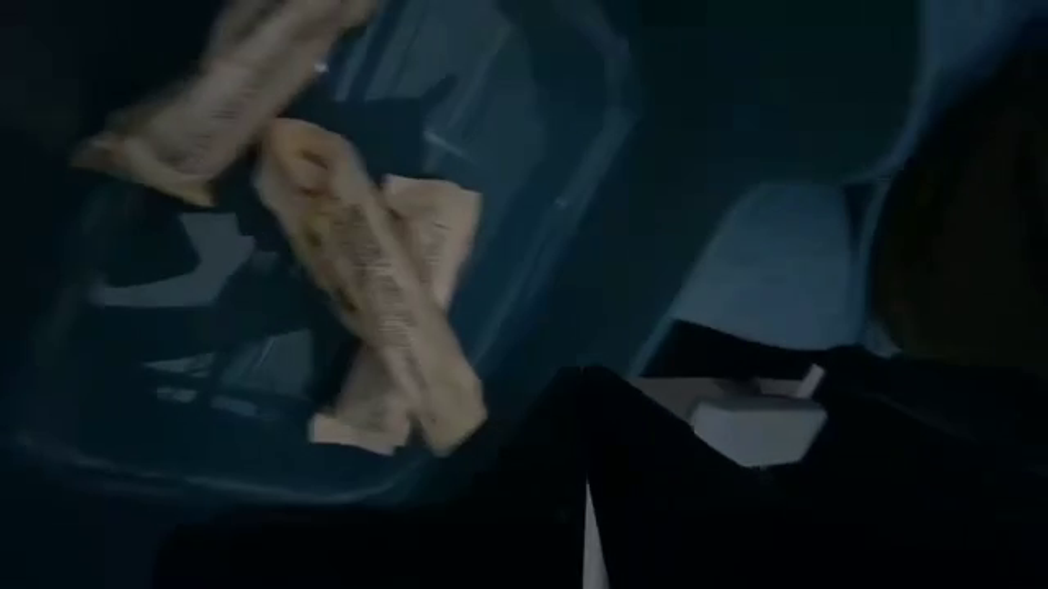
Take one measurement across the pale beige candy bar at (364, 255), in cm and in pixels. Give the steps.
Physical size: about 9.6 cm
Edges: (293, 121), (463, 439)
Size in pixels = sqrt((463 - 293)^2 + (439 - 121)^2) = 361 px
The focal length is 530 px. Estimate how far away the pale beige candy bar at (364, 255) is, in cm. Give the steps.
Distance from the camera = focal length * physical size / size in pixels = 530 * 9.6 / 361 = 14.1 cm
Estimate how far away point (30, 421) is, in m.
0.13
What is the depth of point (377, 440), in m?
0.16
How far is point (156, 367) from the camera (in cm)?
13.3
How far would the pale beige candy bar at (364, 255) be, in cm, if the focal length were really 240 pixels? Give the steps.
Distance from the camera = focal length * physical size / size in pixels = 240 * 9.6 / 361 = 6.4 cm
